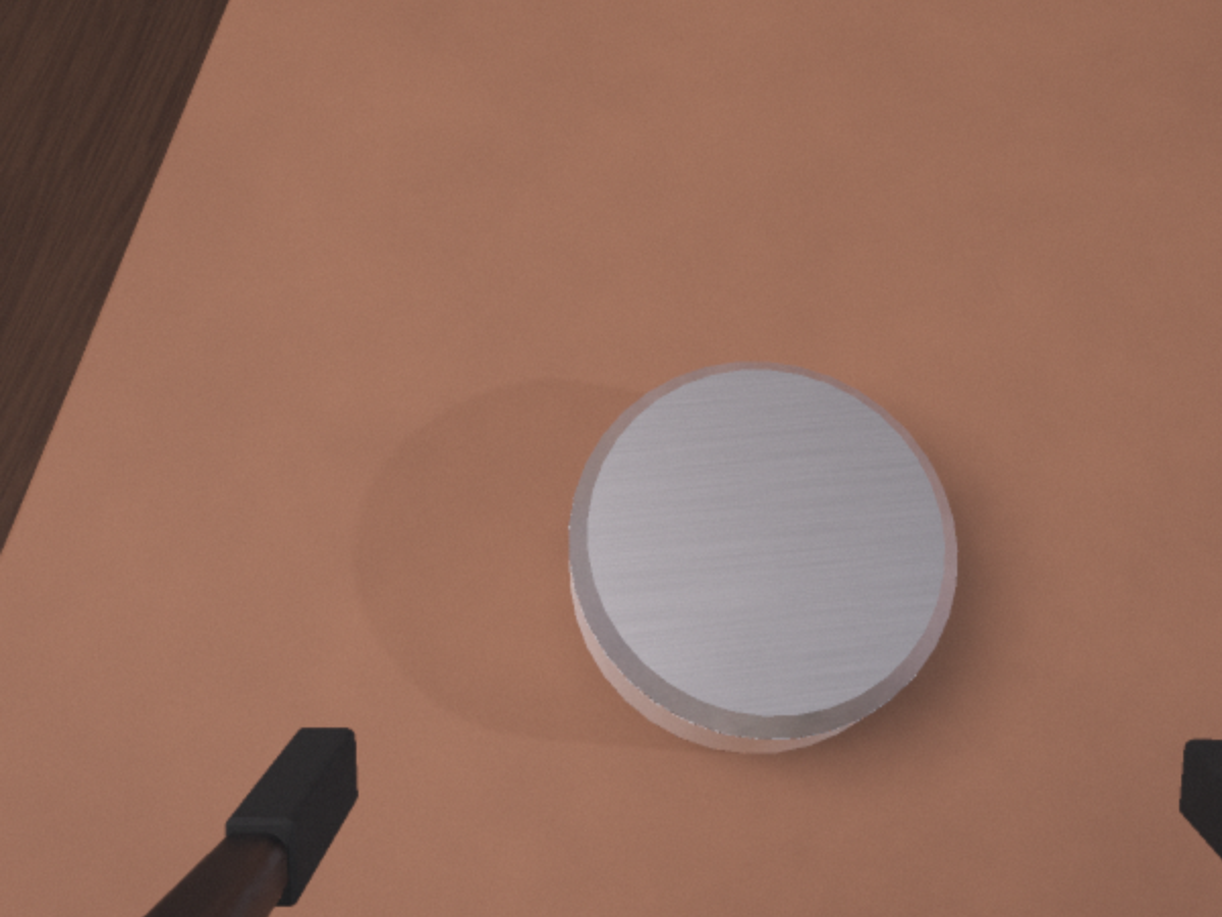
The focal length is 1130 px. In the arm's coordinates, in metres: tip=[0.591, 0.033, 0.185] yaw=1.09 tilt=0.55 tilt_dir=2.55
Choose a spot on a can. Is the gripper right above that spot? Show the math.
Can: pixel (760, 557)
Spot straight below the gripper: (678, 827)
Offset right in the picture ≈ 0.015 m
Offset up in the picture ≈ 0.053 m
Picture right, in the arm's axes = (cos(yaw), sin(yaw)) = (cos(1.09), sin(1.09)) = (0.462, 0.887)
Picture up, in the arm's axes = (-sin(yaw), cos(yaw)) = (-0.887, 0.462)
Move = offset right · picture right + offset up · picture up = 0.015 · (0.462, 0.887) + 0.053 · (-0.887, 0.462) = (-0.040, 0.038) m
New position = tip + move = (0.591, 0.033) + (-0.040, 0.038) = (0.551, 0.071) m
Distance to move = √((-0.040)² + 0.038²) = 0.055 m
Lined up (within 0.02 m)? 0.055 ≥ 0.02, so no
